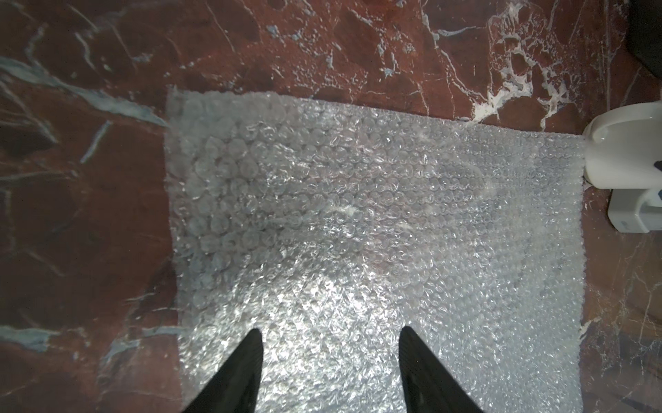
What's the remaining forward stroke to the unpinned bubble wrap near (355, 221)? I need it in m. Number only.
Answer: 0.076
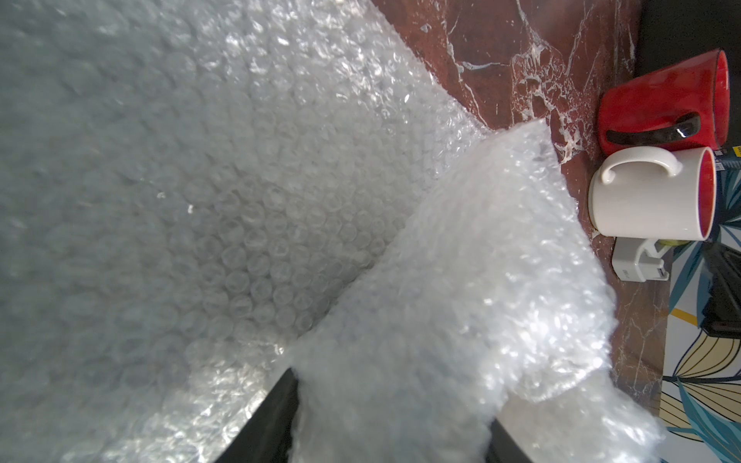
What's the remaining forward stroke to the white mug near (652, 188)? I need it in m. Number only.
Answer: 0.181
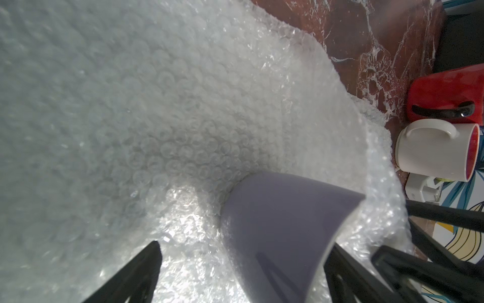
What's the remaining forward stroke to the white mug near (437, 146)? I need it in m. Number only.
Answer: 0.174
